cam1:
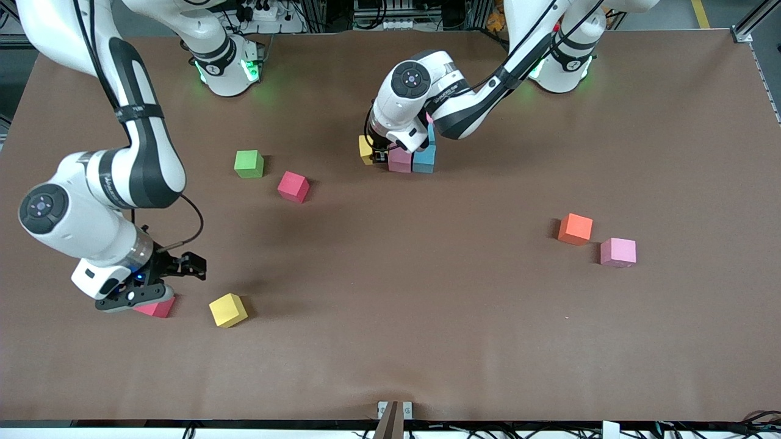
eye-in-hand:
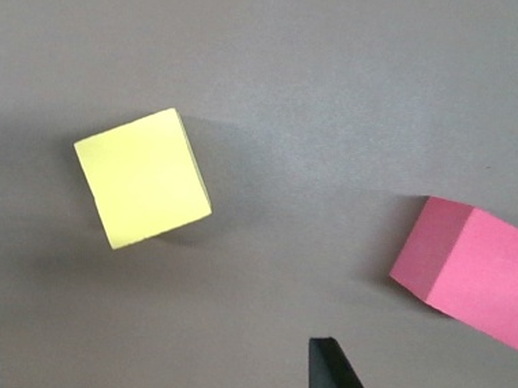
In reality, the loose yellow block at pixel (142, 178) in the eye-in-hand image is 6.0 centimeters wide.
